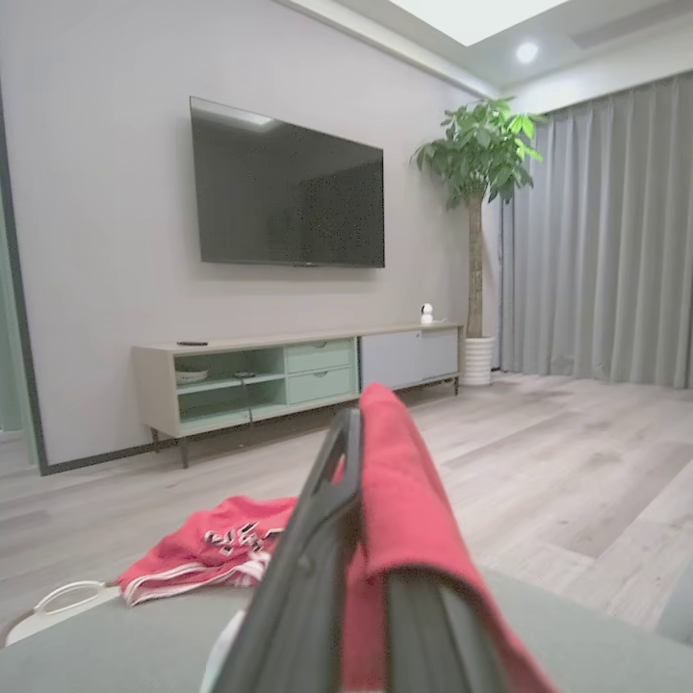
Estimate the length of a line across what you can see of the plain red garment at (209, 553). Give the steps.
Physical size ≈ 8.6 cm
Opposite edges: (202, 511), (214, 584)
Apparent size = √((214 - 202)² + (584 - 511)²) = 74 px
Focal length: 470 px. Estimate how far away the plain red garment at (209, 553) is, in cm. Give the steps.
Depth = focal length · physical size / apparent size = 470 · 8.6 / 74 = 54.6 cm
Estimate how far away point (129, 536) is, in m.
1.43
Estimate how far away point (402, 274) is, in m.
3.26
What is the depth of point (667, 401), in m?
2.86
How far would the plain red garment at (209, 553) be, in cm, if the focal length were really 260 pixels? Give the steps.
Depth = focal length · physical size / apparent size = 260 · 8.6 / 74 = 30.2 cm
